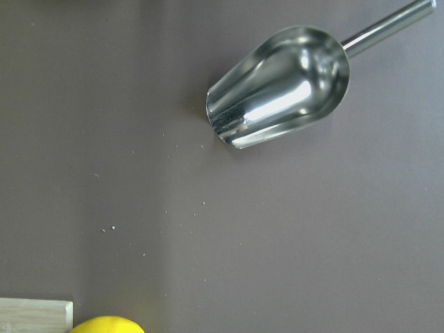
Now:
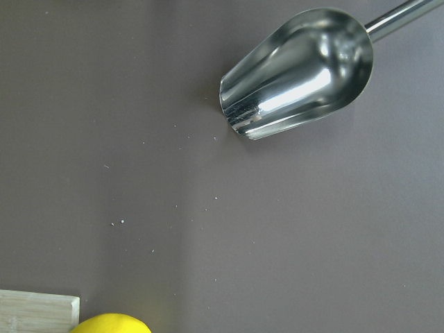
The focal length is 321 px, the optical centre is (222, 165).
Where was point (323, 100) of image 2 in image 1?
[304, 110]
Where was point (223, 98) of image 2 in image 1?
[210, 109]
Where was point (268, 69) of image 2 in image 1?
[253, 81]
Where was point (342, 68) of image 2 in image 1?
[321, 81]
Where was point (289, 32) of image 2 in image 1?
[272, 47]
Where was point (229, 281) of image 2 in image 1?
[217, 281]
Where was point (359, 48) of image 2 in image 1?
[336, 63]
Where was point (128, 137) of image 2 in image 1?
[118, 146]
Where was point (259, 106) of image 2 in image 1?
[245, 116]
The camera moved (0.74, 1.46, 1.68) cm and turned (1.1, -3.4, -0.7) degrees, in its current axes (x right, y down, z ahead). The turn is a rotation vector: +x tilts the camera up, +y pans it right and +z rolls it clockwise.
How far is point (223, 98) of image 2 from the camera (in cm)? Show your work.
Same point in image 1: (210, 109)
Lens distortion: small
With the camera's turn undone = (210, 109) rotated by (-1.1, 3.4, 0.7) degrees = (230, 115)
Parallax in y = 115 - 98 = 17 px
Pixels from centre = 115 - 165 = -50 px
Depth = (focal length × move down - pixels from centre × move ahead) / parallax = (321 × 1.46 - (-50) × 1.68) / 17 = (468.66 - (-84)) / 17 = 552.66 / 17 = 32.5 cm
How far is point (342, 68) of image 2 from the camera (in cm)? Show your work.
Same point in image 1: (321, 81)
Lens distortion: small
With the camera's turn undone = (321, 81) rotated by (-1.1, 3.4, 0.7) degrees = (343, 87)
Parallax in y = 87 - 68 = 19 px
Pixels from centre = 87 - 165 = -78 px
Depth = (focal length × move down - pixels from centre × move ahead) / parallax = (321 × 1.46 - (-78) × 1.68) / 19 = (468.66 - (-131.04)) / 19 = 599.7 / 19 = 31.6 cm
